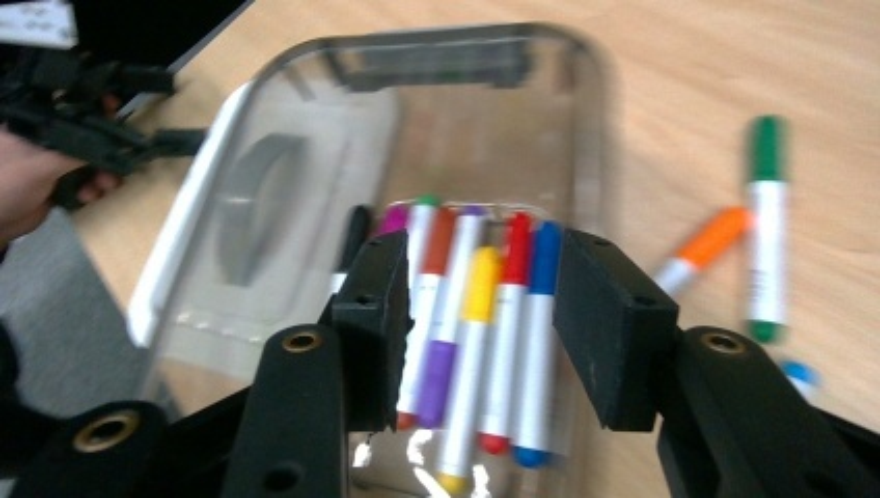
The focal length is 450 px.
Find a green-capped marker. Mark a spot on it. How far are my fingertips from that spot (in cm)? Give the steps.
Where the fingertips would meet: pixel (475, 275), depth ≈ 11.2 cm
Green-capped marker: pixel (768, 189), depth ≈ 24.7 cm
Forward = object depth - fingertip depth = 24.7 - 11.2 = 13.5 cm
Right of the fingertips ≈ 17.3 cm
Down from the fingertips ≈ -3.9 cm
Total distance = √(forward² + right² + down²) = √(13.5² + 17.3² + (-3.9)²) = 22.3 cm
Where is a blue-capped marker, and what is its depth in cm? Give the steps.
Pixel: (532, 403)
Edges: (529, 467), (542, 223)
Apparent size = √((542 - 529)² + (467 - 223)²) = 244 px
Actual size ≈ 13.3 cm
Depth = focal length · actual size / apparent size = 450 · 13.3 / 244 = 24.5 cm
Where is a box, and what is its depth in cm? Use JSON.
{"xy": [428, 131], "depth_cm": 33.7}
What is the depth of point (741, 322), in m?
0.239
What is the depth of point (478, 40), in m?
0.192
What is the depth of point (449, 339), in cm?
25.7
